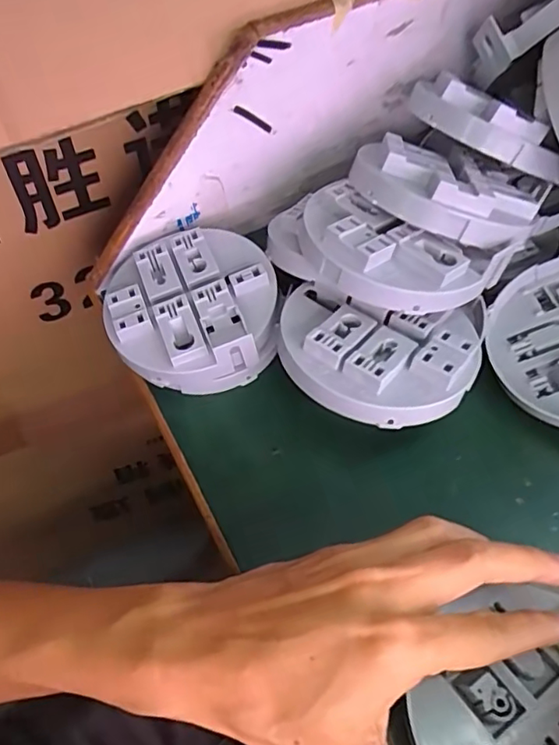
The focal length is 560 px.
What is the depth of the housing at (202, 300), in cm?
33.5
